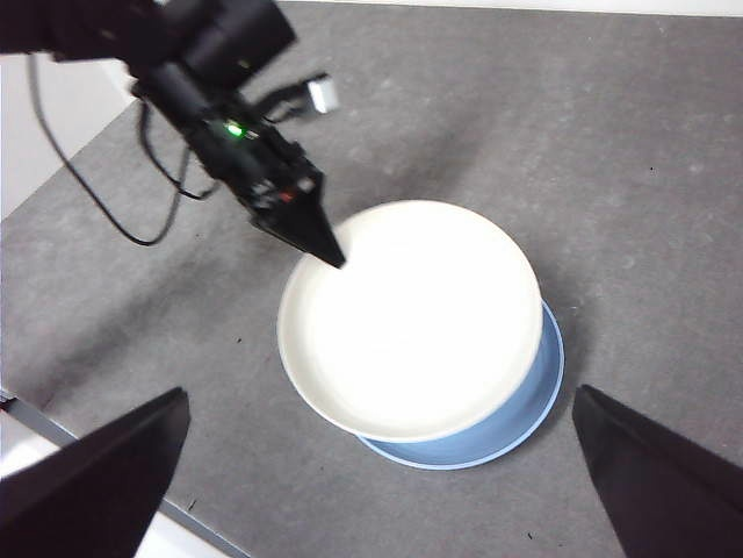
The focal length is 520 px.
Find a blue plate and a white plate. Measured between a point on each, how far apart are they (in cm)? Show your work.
Blue plate: pixel (512, 423), depth ≈ 40.3 cm
White plate: pixel (406, 343), depth ≈ 38.9 cm
Offset across the image ≈ 10.3 cm
Depth offset = 40.3 - 38.9 = 1.4 cm
Straight-line distance = sqrt(offset across the image^2 + depth offset^2) = sqrt(10.3^2 + 1.4^2) = 10.4 cm
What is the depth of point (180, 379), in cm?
51.8
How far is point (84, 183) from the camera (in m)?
0.749
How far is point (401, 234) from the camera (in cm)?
41.0
